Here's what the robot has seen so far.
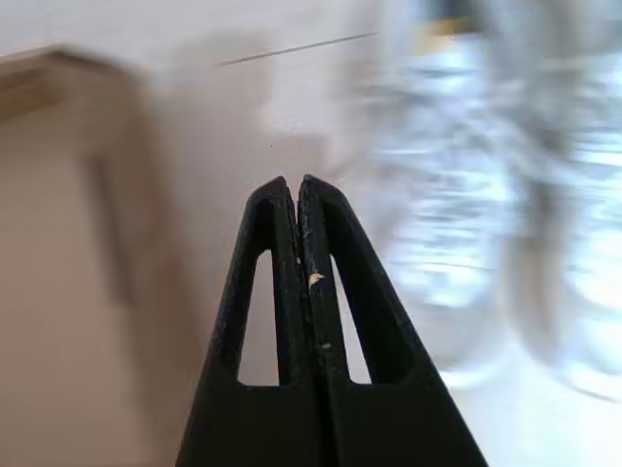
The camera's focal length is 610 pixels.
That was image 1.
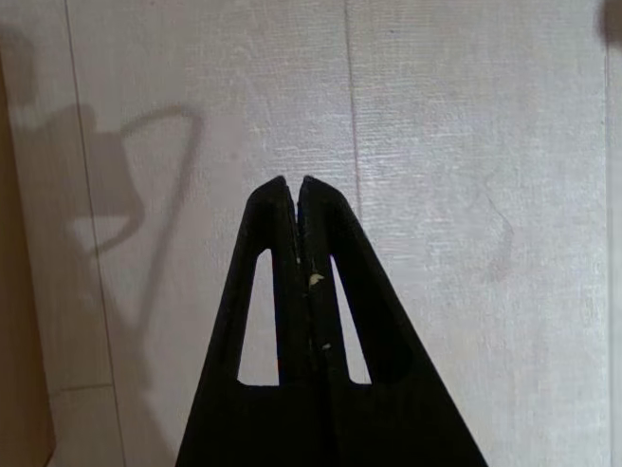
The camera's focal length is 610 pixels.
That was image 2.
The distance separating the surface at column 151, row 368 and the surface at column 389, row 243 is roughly 21 cm.
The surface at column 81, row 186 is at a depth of 44 cm.
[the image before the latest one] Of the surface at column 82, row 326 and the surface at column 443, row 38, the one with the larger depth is the surface at column 82, row 326.
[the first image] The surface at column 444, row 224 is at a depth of 43 cm.
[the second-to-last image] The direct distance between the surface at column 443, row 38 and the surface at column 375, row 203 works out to 12 cm.
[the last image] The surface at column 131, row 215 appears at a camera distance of 45 cm.
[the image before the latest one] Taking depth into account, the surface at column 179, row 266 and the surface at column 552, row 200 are 27 cm apart.
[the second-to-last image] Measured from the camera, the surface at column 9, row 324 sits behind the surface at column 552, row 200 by 12 cm.
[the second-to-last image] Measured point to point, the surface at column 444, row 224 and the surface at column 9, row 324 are 40 cm apart.
